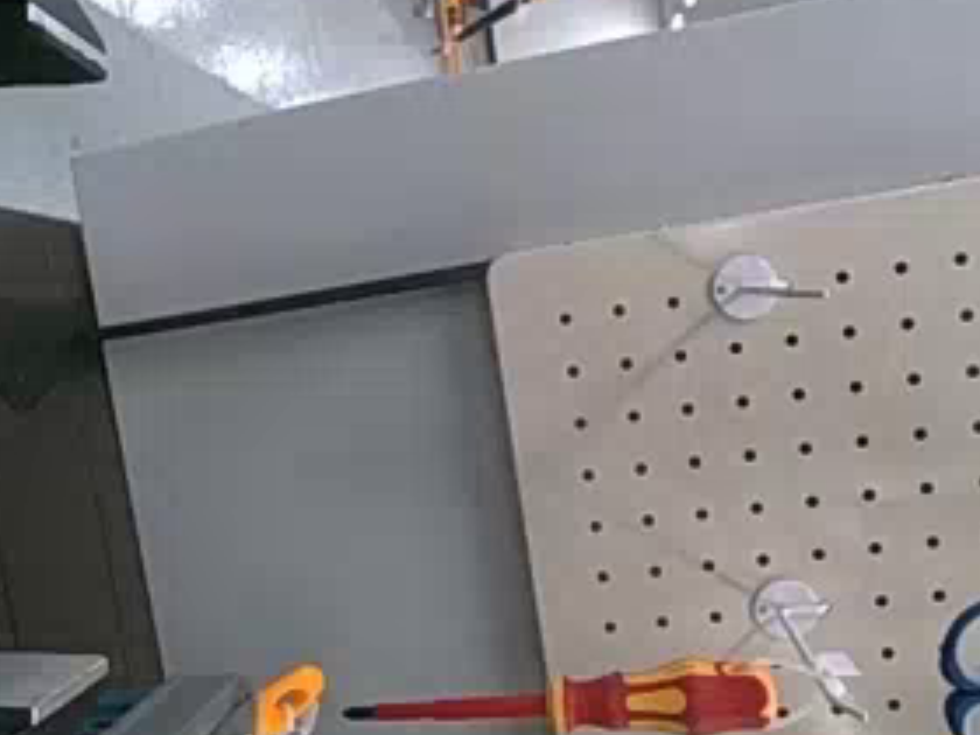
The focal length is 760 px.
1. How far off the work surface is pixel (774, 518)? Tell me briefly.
Its height is 2.8 centimetres.
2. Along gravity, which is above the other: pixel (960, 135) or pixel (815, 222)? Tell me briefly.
It's pixel (815, 222).
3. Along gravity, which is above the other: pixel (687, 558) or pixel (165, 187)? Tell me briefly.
It's pixel (687, 558).
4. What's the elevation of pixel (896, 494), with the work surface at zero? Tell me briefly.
Its height is 2.8 centimetres.
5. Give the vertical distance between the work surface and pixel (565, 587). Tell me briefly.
It's 2.8 centimetres up.
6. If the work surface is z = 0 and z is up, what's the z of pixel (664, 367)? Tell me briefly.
It's 2.8 centimetres up.
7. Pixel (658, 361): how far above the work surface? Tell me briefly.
It's 2.8 centimetres up.
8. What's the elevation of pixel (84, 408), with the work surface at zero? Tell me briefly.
Its height is 2.0 centimetres.
